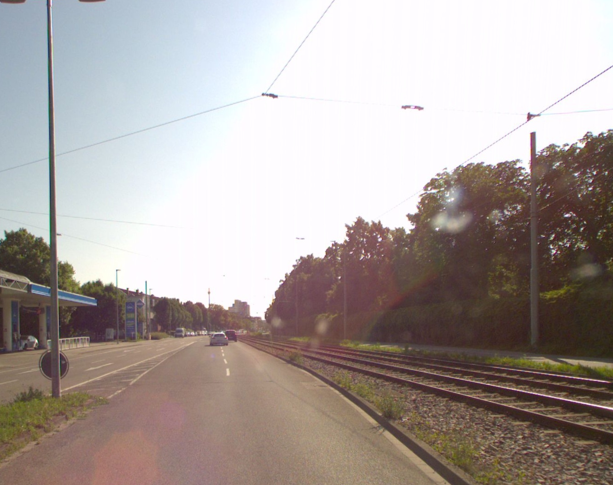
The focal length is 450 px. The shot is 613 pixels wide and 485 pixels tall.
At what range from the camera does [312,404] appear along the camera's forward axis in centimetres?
884

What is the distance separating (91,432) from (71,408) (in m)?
1.74

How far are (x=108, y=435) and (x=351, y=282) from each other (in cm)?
5135

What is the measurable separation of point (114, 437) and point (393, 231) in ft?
167

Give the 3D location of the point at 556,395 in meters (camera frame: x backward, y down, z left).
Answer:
(-10.36, 3.34, -5.32)

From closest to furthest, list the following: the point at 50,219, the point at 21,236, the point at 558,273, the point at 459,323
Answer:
the point at 50,219 < the point at 459,323 < the point at 558,273 < the point at 21,236

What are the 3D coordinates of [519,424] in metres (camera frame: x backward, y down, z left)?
(-7.25, 2.82, -3.26)

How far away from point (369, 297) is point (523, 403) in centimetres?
4515

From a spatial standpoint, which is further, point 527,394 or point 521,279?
point 521,279

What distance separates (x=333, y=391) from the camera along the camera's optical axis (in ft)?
35.1

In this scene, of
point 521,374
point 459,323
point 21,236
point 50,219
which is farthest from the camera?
point 21,236

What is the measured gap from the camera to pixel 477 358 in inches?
772

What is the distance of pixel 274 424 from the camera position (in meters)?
6.81

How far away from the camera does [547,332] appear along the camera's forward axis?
75.7ft

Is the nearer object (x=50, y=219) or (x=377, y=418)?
(x=377, y=418)

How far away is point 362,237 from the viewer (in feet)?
194

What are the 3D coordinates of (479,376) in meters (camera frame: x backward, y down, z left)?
(-14.55, 4.17, -5.26)

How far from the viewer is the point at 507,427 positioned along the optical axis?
691 cm

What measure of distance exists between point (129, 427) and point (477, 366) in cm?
1427

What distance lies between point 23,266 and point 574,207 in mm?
59720

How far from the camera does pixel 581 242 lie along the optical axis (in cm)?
3737

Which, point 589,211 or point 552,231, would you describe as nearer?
point 589,211

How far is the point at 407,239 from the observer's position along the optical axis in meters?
54.0
